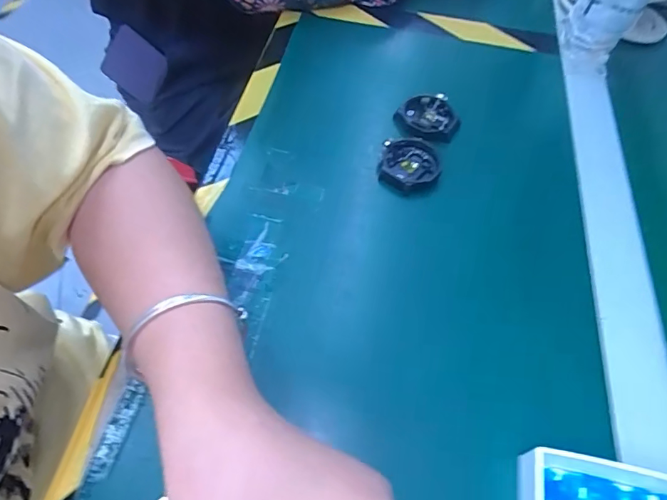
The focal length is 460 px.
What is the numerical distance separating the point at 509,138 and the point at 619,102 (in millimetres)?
140

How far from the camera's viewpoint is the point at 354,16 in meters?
0.495

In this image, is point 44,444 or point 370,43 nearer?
point 44,444

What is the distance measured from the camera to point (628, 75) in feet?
1.830

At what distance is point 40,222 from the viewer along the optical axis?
250 millimetres

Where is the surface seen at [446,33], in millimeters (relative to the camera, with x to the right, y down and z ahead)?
(123, -236, 496)

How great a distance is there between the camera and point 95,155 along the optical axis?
0.855 ft

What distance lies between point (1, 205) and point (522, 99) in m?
0.528

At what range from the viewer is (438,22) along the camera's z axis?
1.644 ft

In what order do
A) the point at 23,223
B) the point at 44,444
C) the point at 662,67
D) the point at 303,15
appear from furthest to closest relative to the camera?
1. the point at 662,67
2. the point at 303,15
3. the point at 44,444
4. the point at 23,223

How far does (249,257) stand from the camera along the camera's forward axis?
1.057ft

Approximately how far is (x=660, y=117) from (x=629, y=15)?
0.238m

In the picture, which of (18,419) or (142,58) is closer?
(18,419)

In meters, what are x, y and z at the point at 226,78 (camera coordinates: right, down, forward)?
(-0.139, -0.224, 0.594)

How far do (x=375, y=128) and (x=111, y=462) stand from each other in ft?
1.048

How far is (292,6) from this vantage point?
478mm

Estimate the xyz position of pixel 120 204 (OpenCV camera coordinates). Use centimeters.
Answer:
(-11.9, -2.6, 25.3)

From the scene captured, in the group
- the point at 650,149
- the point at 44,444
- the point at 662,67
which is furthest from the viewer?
the point at 650,149

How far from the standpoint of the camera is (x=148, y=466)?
241 mm

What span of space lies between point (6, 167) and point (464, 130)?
0.537 m

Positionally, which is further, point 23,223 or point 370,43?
point 370,43

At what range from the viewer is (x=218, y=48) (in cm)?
55.9

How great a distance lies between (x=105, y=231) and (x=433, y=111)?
0.960 feet
